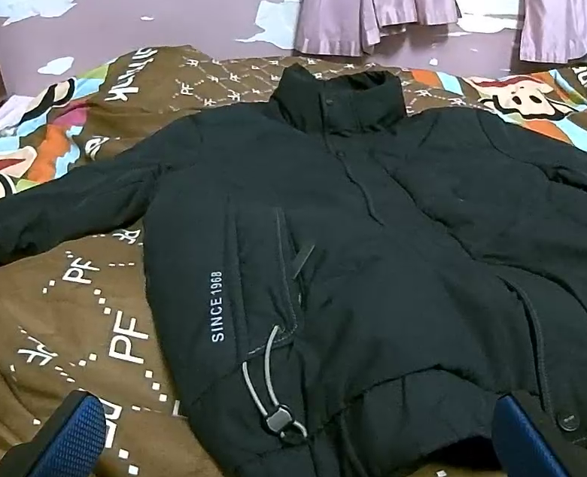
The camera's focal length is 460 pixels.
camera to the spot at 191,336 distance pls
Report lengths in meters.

0.218 meters

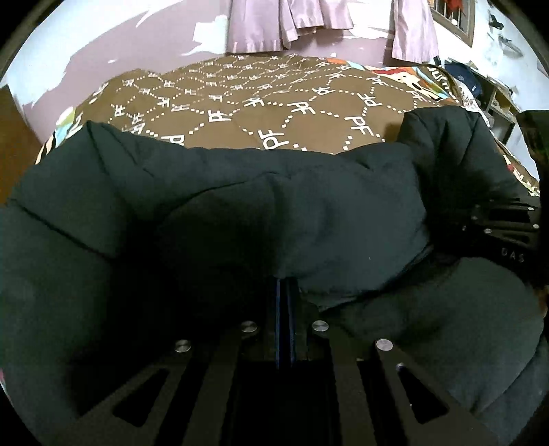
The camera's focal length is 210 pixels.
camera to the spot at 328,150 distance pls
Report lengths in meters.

0.195 meters

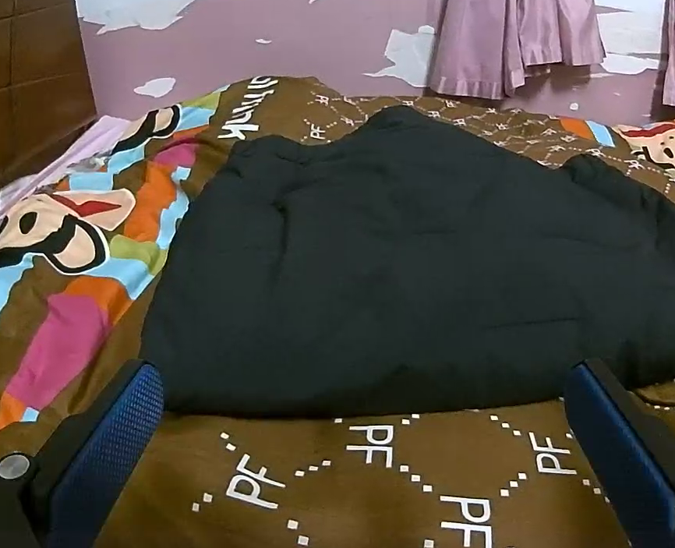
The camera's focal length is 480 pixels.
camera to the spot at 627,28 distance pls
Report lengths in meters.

1.079 meters

